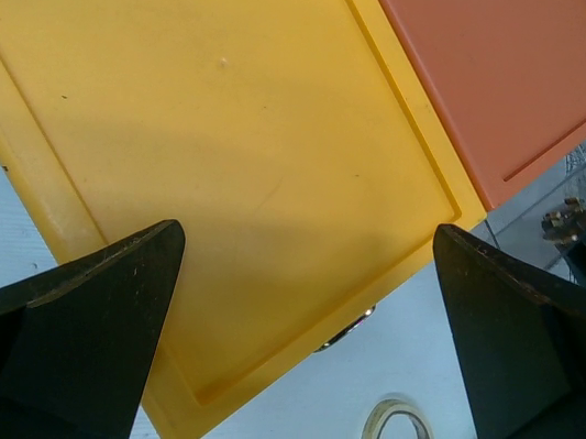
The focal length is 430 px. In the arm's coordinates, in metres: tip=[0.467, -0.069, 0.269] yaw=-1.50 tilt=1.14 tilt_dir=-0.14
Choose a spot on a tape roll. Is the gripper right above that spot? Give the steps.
Tape roll: pixel (387, 408)
Going straight down, the gripper lands at: (289, 234)
Gap right in the picture ≈ 0.184 m
Gap up in the picture ≈ -0.141 m
Picture right, in the arm's axes = (cos(yaw), sin(yaw)) = (cos(-1.50), sin(-1.50)) = (0.071, -0.997)
Picture up, in the arm's axes = (-sin(yaw), cos(yaw)) = (0.997, 0.071)
Move = gap right × picture right + gap up × picture up = 0.184 × (0.071, -0.997) + (-0.141) × (0.997, 0.071) = (-0.128, -0.193) m
Goal = tip + move = (0.467, -0.069) + (-0.128, -0.193) = (0.339, -0.262) m
Distance to move = √((-0.128)² + (-0.193)²) = 0.232 m
Lined up (within 0.02 m)? 0.232 ≥ 0.02, so no
